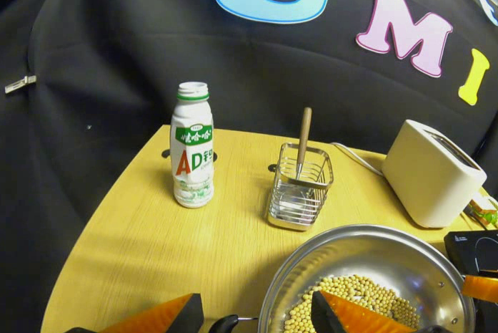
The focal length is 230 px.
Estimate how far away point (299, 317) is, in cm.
21.9
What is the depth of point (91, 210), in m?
0.61
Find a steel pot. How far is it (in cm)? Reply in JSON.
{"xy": [371, 252], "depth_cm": 26.4}
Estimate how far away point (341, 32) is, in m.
0.44
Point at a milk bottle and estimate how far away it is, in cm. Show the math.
Location: (192, 146)
Opposite edges: (169, 145), (213, 145)
Size in the image = 213 − 169 = 44 px
True size ≈ 5.6 cm
Distance = focal length × true size ÷ size in the image = 230 × 5.6 ÷ 44 = 29.3 cm
